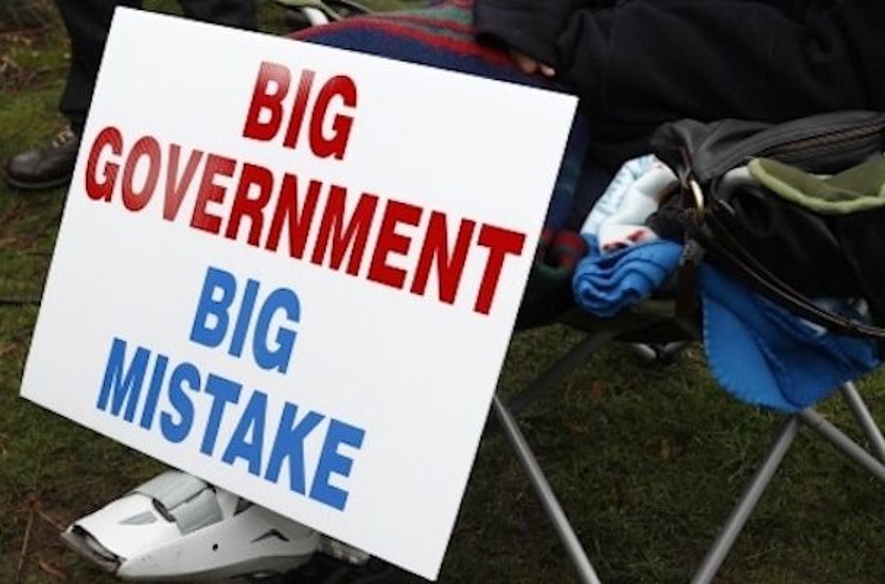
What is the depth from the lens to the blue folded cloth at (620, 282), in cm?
151.7
